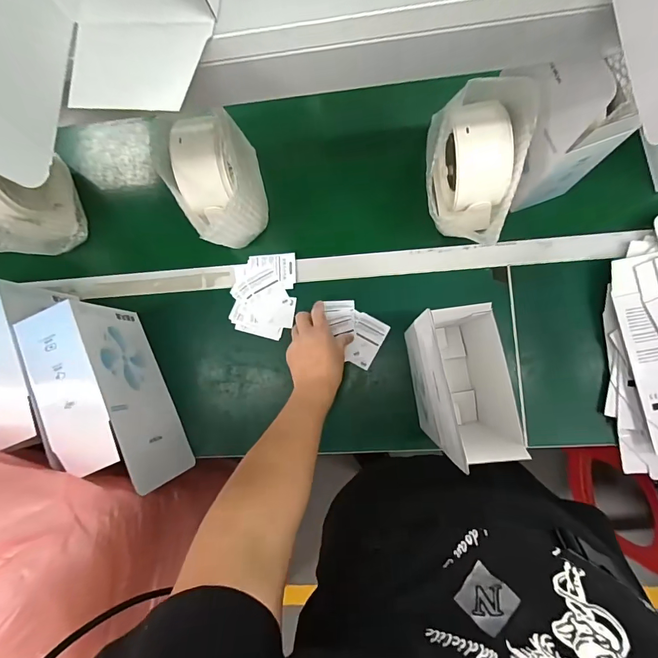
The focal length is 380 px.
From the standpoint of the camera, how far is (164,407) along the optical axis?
64.7cm

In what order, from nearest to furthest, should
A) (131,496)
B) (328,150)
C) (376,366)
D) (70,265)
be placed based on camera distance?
(131,496)
(376,366)
(70,265)
(328,150)

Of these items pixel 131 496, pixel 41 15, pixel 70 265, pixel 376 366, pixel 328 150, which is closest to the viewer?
pixel 41 15

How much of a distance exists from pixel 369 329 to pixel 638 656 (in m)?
0.48

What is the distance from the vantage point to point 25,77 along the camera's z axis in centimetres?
21.2

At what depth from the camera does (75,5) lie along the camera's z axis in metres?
0.24

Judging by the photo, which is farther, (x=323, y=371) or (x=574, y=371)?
(x=574, y=371)

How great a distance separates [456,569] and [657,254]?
58.8 centimetres

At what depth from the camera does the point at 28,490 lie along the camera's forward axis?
1.434ft

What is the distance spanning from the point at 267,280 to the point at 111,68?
442mm

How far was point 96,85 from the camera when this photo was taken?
9.54 inches

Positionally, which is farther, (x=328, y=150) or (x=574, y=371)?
(x=328, y=150)

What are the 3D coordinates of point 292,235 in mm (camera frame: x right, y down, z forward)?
(-82, -211, 863)

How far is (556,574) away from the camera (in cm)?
27.0

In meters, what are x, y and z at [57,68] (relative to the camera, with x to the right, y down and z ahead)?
(-0.162, -0.156, 0.229)

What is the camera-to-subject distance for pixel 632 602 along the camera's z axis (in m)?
0.26

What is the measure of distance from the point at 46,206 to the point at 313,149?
1.736 feet

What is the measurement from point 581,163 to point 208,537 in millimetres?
628

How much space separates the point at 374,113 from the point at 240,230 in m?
0.46

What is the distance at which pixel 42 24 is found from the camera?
0.22m

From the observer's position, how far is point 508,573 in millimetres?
271

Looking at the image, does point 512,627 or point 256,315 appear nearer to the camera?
point 512,627

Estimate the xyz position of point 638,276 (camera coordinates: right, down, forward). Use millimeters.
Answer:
(471, -79, 583)
